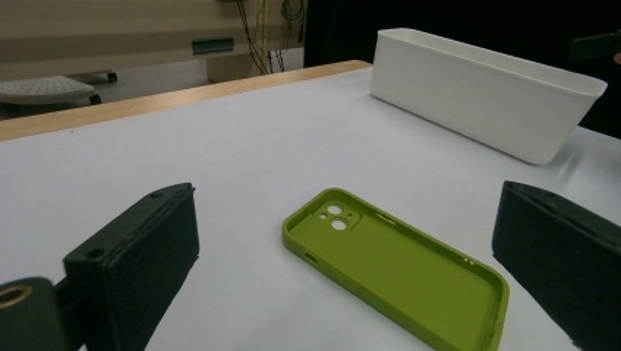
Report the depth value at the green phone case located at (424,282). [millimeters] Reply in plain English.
That's 219 mm.
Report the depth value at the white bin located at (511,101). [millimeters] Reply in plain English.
That's 364 mm.
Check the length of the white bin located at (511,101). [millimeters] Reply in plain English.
Approximately 258 mm.
